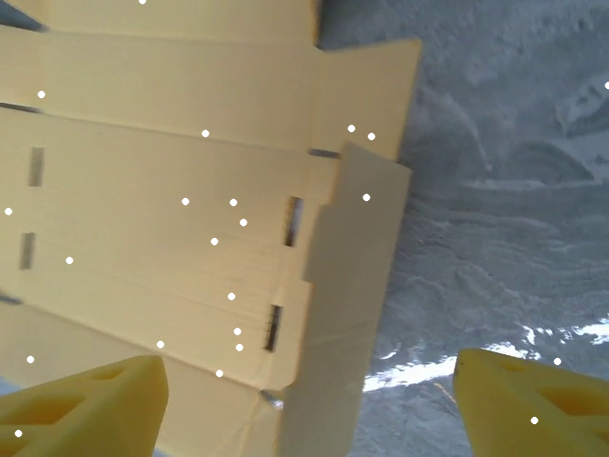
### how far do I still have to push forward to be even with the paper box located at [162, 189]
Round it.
10cm.

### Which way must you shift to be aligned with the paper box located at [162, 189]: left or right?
Left.

